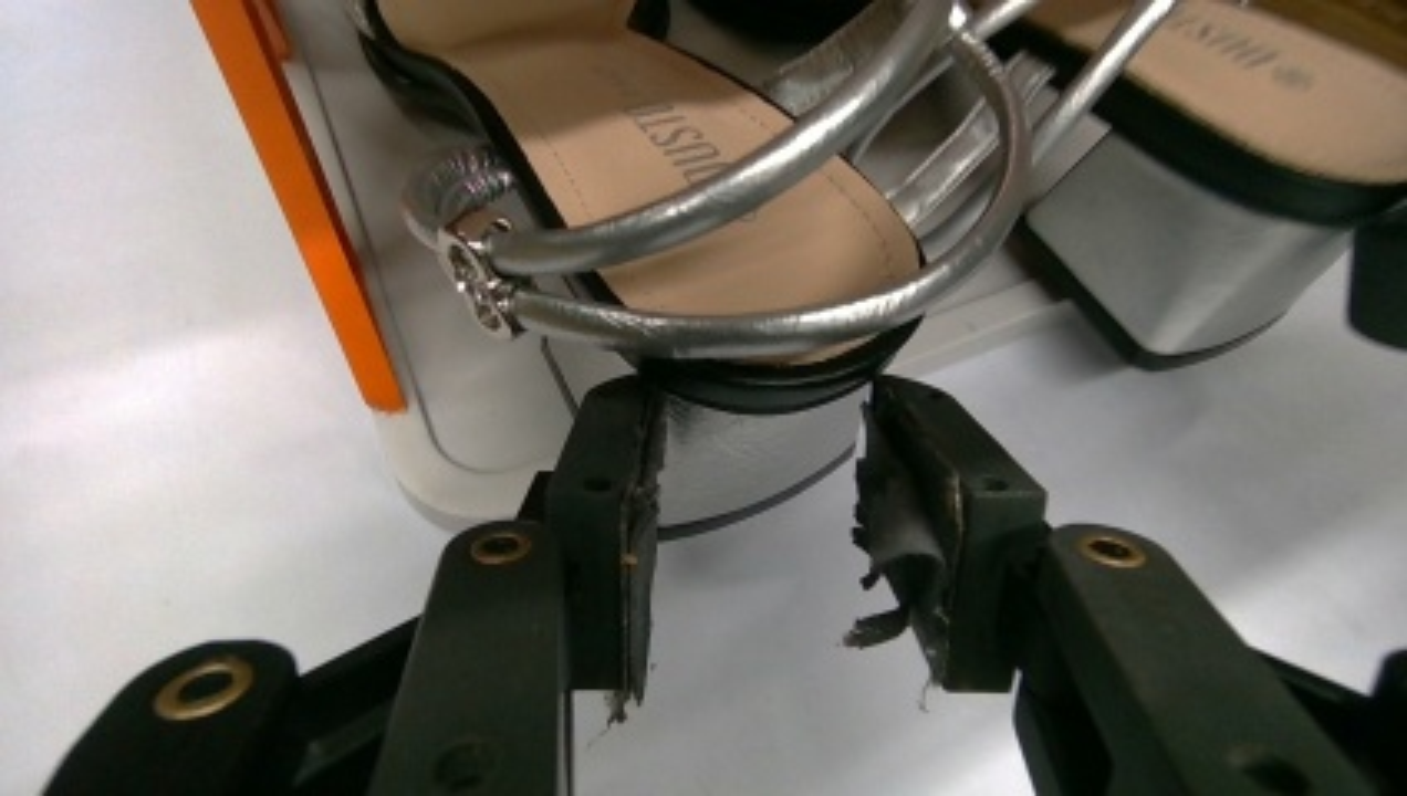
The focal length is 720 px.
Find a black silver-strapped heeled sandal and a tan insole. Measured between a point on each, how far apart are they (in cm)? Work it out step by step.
Black silver-strapped heeled sandal: at (754, 286), depth ≈ 8.8 cm
Tan insole: at (1275, 84), depth ≈ 13.6 cm
Difference across the image ≈ 11.3 cm
Depth difference = 13.6 − 8.8 = 4.8 cm
Total distance = √(difference across the image² + depth difference²) = √(11.3² + 4.8²) = 12.3 cm
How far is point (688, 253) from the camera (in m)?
0.09
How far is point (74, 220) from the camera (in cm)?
16.8
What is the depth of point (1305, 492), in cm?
18.0
